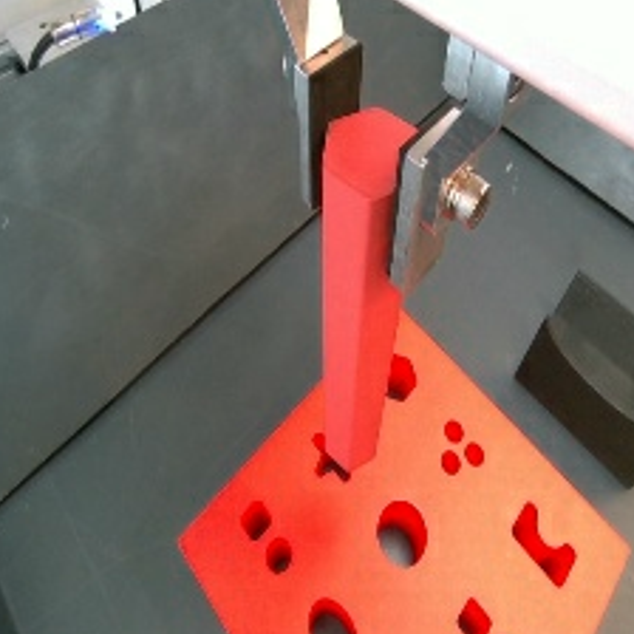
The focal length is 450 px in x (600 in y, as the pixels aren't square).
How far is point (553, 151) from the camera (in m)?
0.559
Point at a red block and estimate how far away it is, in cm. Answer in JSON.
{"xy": [360, 307], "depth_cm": 16.1}
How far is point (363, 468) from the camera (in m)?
0.335
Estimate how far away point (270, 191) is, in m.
0.477
